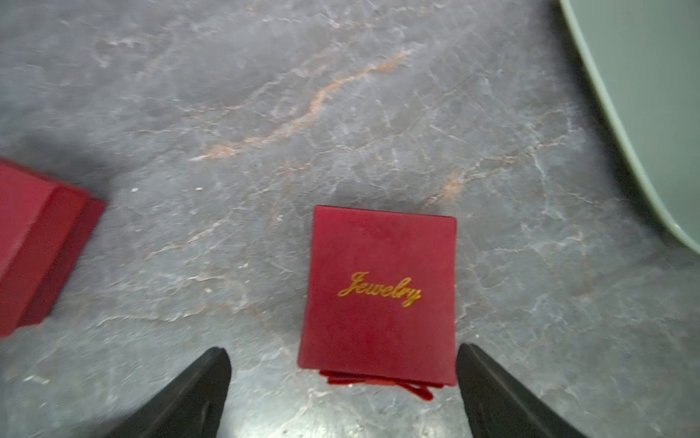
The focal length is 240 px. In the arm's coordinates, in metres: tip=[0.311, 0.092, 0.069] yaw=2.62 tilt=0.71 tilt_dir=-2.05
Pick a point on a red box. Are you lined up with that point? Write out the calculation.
Red box: at (377, 335)
Going straight down, the gripper lands at: (347, 337)
Offset right in the image ≈ 0.016 m
Offset up in the image ≈ 0.001 m
Image right, in the arm's axes = (cos(yaw), sin(yaw)) = (cos(2.62), sin(2.62)) = (-0.867, 0.498)
Image up, in the arm's axes = (-sin(yaw), cos(yaw)) = (-0.498, -0.867)
Move = offset right * image right + offset up * image up = 0.016 * (-0.867, 0.498) + 0.001 * (-0.498, -0.867) = (-0.014, 0.007) m
Target = tip + move = (0.311, 0.092) + (-0.014, 0.007) = (0.297, 0.099) m
Length of the move = sqrt((-0.014)^2 + 0.007^2) = 0.016 m
Lined up (within 0.02 m)? 0.016 < 0.02, so yes
